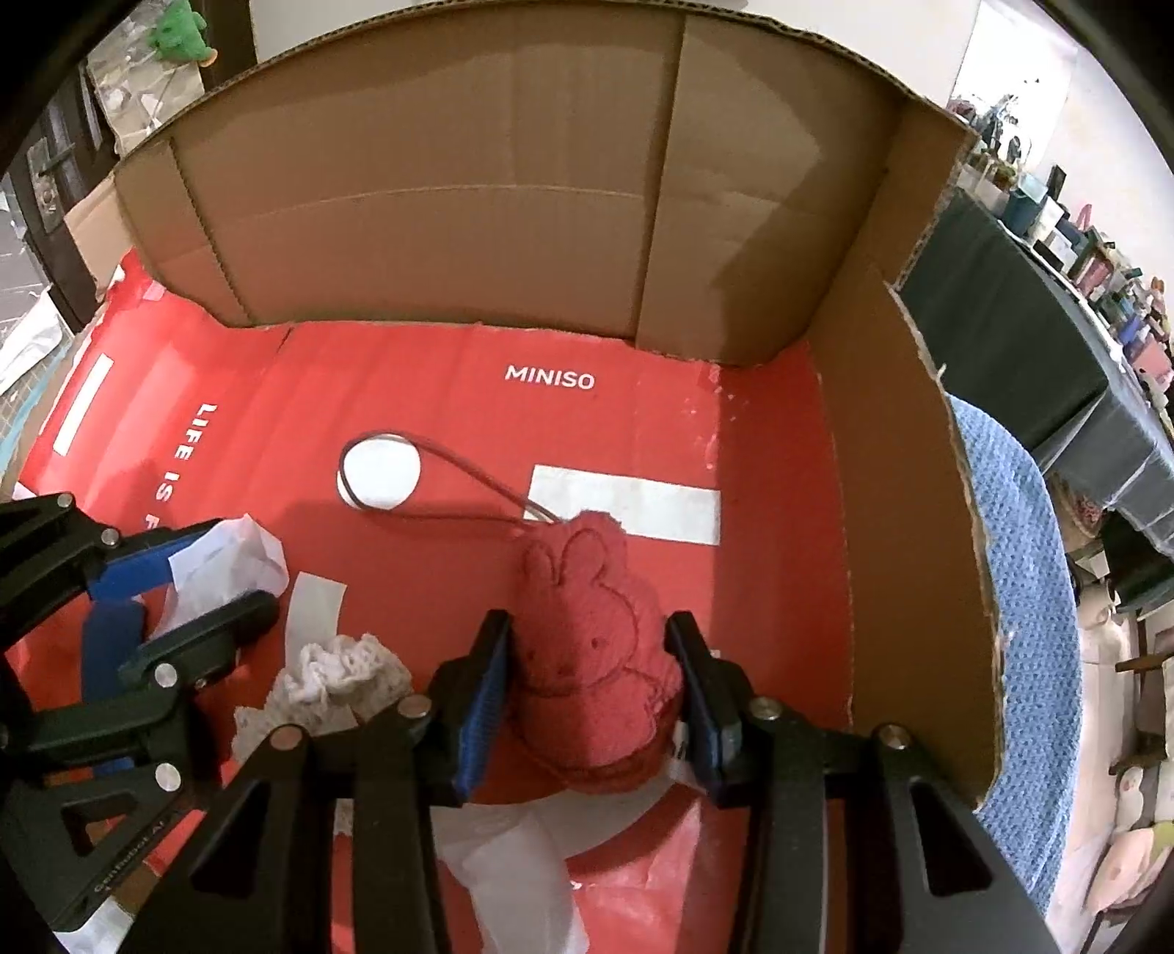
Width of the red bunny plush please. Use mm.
36 mm
